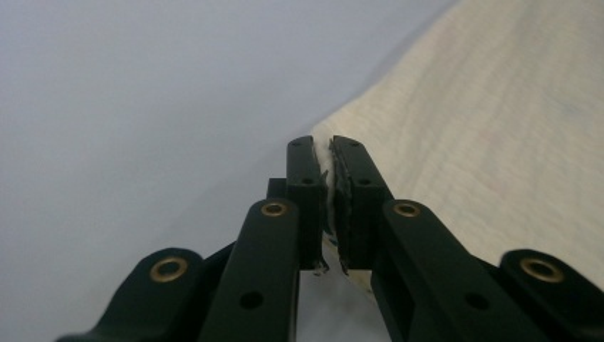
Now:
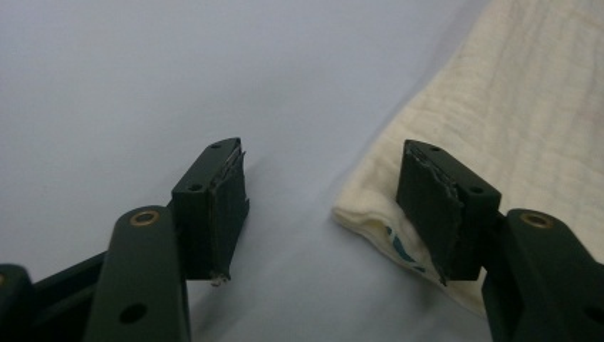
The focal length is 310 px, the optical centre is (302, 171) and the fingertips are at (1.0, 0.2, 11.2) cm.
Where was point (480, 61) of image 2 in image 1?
[405, 79]
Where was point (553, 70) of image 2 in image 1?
[468, 98]
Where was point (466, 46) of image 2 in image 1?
[398, 65]
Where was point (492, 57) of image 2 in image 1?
[415, 77]
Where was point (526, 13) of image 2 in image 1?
[456, 42]
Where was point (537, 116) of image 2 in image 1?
[448, 131]
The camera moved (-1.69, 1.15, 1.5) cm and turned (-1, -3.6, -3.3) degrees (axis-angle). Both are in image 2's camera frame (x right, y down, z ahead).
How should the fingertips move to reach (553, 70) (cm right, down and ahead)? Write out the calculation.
Same point in image 1: (468, 98)
Lens distortion: small
With the camera's turn undone = (468, 98) rotated by (1, 3.6, 3.3) degrees = (499, 100)
Disparity in x = 499 - 553 = -54 px
Pixels from centre = 499 - 302 = 197 px
Depth = (focal length · move right - pixels from centre · move ahead) / disparity = (310 · (-1.69) - 197 · 1.5) / (-54) = (-523.9 - 295.5) / (-54) = -819.4 / (-54) = 15.2 cm
Right of the camera ≈ 12.5 cm
Down from the camera ≈ -5.0 cm
From the fingertips = (right, down, depth) - fingertips = (12.5, -5.0, 15.2) - (1.0, 0.2, 11.2) = (11.5, -5.2, 4.0) cm
Between the fingers? no
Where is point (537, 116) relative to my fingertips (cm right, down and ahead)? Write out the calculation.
Same point in image 1: (448, 131)
Lens distortion: small
With the camera's turn undone = (448, 131) rotated by (1, 3.6, 3.3) degrees = (475, 133)
Disparity in x = 475 - 537 = -62 px
Pixels from centre = 475 - 302 = 173 px
Depth = (focal length · move right - pixels from centre · move ahead) / disparity = (310 · (-1.69) - 173 · 1.5) / (-62) = (-523.9 - 259.5) / (-62) = -783.4 / (-62) = 12.6 cm
Right of the camera ≈ 9.7 cm
Down from the camera ≈ -2.3 cm
From the fingertips = (right, down, depth) - fingertips = (9.7, -2.3, 12.6) - (1.0, 0.2, 11.2) = (8.7, -2.5, 1.4) cm
Between the fingers? no
